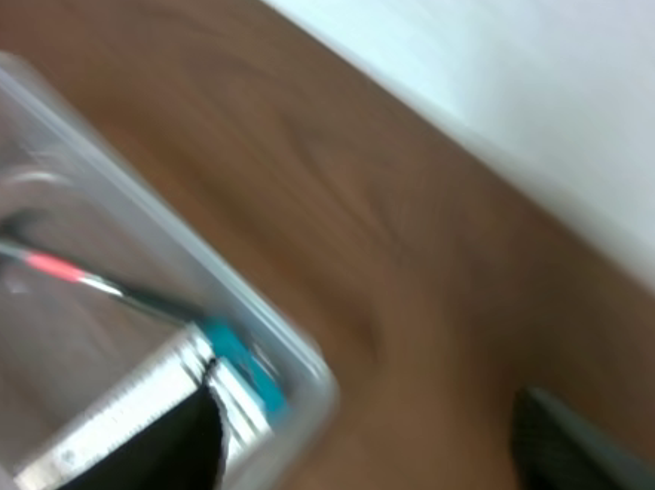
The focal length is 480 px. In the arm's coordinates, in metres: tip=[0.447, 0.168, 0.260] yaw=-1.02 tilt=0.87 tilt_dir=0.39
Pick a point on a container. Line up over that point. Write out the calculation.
Container: at (21, 349)
Going straight down, the gripper lands at: (296, 455)
Error right in the image ≈ -0.193 m
Error up in the image ≈ 0.064 m
Image right, in the arm's axes = (cos(yaw), sin(yaw)) = (cos(-1.02), sin(-1.02)) = (0.523, -0.852)
Image up, in the arm's axes = (-sin(yaw), cos(yaw)) = (0.852, 0.523)
Move = error right × image right + error up × image up = -0.193 × (0.523, -0.852) + 0.064 × (0.852, 0.523) = (-0.046, 0.198) m
Target = tip + move = (0.447, 0.168) + (-0.046, 0.198) = (0.401, 0.366) m
Length of the move = √((-0.046)² + 0.198²) = 0.203 m
Lined up already (within 0.02 m)? 0.203 ≥ 0.02, so no
